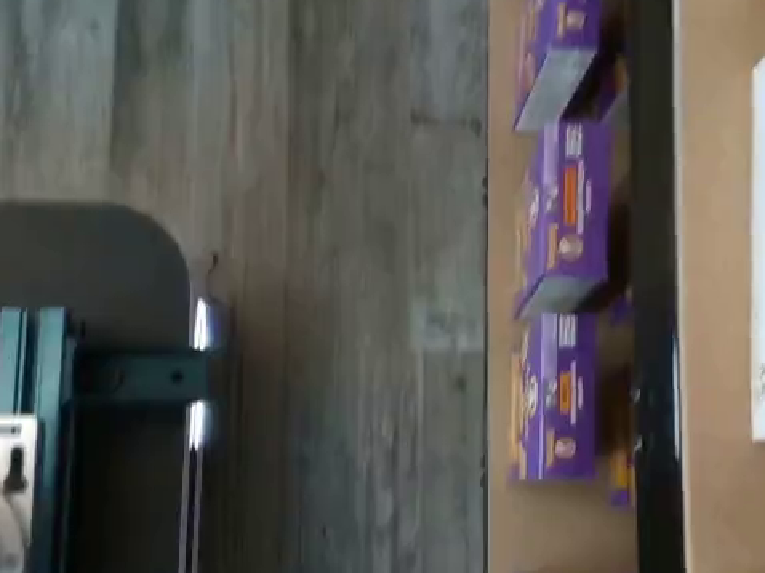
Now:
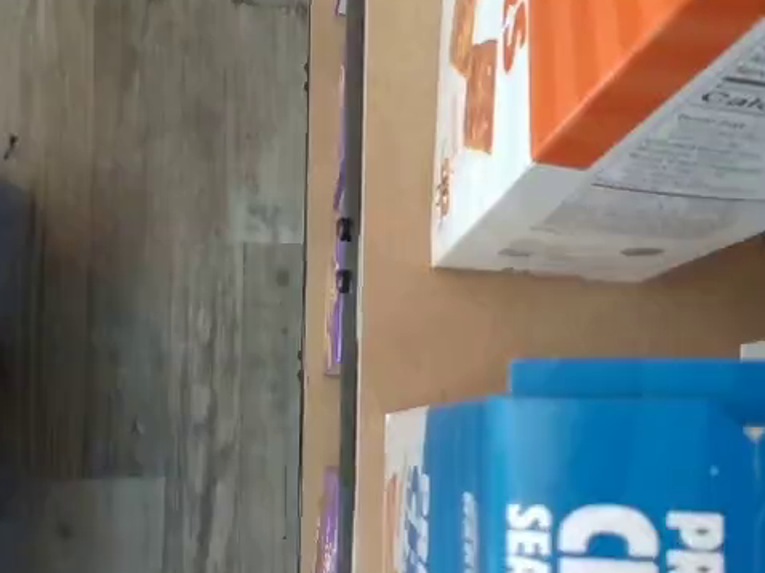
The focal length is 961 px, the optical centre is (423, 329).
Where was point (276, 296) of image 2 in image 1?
[454, 403]
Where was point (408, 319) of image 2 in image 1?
[734, 492]
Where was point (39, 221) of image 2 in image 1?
[237, 334]
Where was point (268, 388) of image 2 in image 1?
[449, 492]
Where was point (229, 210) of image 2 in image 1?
[411, 320]
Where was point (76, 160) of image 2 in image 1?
[270, 277]
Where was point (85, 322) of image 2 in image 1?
[279, 429]
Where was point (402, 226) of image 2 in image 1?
[723, 402]
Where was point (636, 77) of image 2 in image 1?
out of view
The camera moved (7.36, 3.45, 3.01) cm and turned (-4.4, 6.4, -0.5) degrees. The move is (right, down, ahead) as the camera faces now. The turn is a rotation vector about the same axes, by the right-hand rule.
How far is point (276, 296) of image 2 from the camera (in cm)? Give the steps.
Match in image 1: (454, 403)
Lens distortion: small
With the camera's turn undone = (454, 403) rotated by (4.4, -6.4, 0.5) degrees = (346, 329)
Disparity in x = 346 - 276 = 70 px
Pixels from centre = 346 - 423 = -77 px
Depth = (focal length * move right - pixels from centre * move ahead) / disparity = (961 * 7.36 - (-77) * 3.01) / 70 = (7072.96 - (-231.77)) / 70 = 7304.73 / 70 = 104.4 cm
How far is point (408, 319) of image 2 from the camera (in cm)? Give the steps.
Match in image 1: (734, 492)
Lens distortion: small
With the camera's turn undone = (734, 492) rotated by (4.4, -6.4, 0.5) degrees = (616, 415)
Disparity in x = 616 - 408 = 208 px
Pixels from centre = 616 - 423 = 193 px
Depth = (focal length * move right - pixels from centre * move ahead) / disparity = (961 * 7.36 - 193 * 3.01) / 208 = (7072.96 - 580.93) / 208 = 6492.03 / 208 = 31.2 cm
